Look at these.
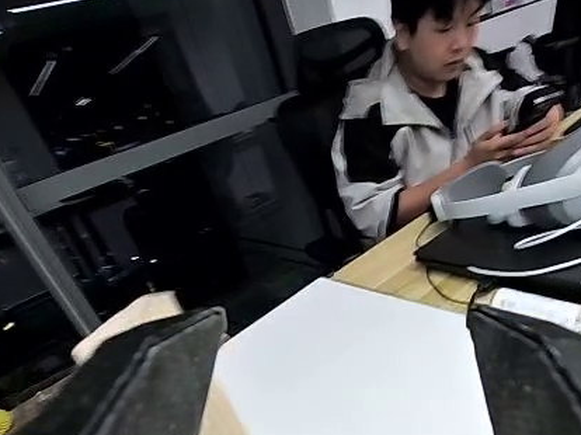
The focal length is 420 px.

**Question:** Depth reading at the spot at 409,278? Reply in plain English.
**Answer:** The camera is 59.2 cm from the spot at 409,278.

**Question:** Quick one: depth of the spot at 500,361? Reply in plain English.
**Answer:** About 7.6 cm from the camera.

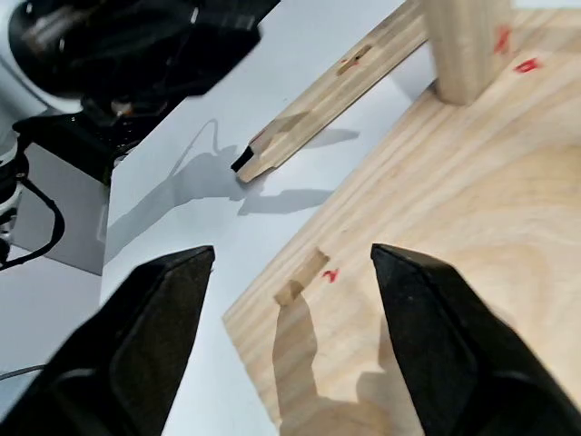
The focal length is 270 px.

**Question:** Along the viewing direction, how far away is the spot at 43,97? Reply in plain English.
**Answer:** The spot at 43,97 sits about 14.6 cm away.

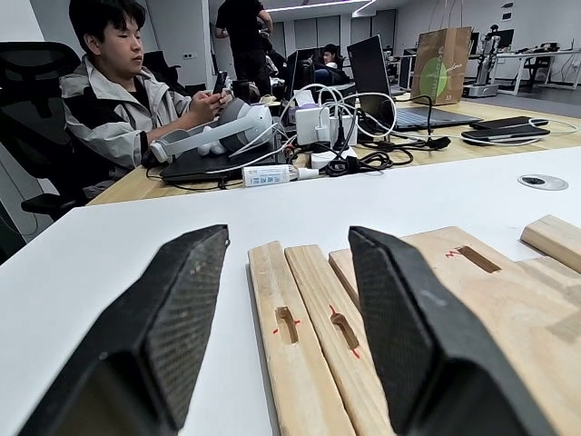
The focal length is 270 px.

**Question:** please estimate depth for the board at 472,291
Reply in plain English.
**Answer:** Roughly 20.0 cm from the viewpoint.

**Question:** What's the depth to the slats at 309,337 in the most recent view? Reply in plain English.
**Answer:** Close to 18.2 cm.

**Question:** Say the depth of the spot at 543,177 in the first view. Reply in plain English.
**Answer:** I'd estimate 51.0 cm.

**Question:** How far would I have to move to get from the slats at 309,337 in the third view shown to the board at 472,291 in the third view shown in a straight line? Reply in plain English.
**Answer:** About 12.4 cm.

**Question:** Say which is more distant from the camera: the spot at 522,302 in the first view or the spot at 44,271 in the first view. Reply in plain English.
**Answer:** The spot at 44,271 in the first view is more distant.

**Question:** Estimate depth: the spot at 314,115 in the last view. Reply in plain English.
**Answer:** Looks like 59.9 cm.

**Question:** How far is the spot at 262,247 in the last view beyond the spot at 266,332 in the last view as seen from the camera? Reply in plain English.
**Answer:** I'd say 9.2 cm.

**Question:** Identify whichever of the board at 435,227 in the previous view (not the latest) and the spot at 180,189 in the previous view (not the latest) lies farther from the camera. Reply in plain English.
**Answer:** The spot at 180,189 in the previous view (not the latest) sits farther back.

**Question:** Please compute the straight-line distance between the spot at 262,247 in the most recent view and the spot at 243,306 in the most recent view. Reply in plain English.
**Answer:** Straight line: 6.4 cm.

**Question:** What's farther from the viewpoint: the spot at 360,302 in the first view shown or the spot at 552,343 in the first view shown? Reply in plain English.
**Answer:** The spot at 360,302 in the first view shown sits farther back.

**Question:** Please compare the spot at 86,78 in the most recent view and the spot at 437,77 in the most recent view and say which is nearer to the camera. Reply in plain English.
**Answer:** I'd say the spot at 86,78 in the most recent view.

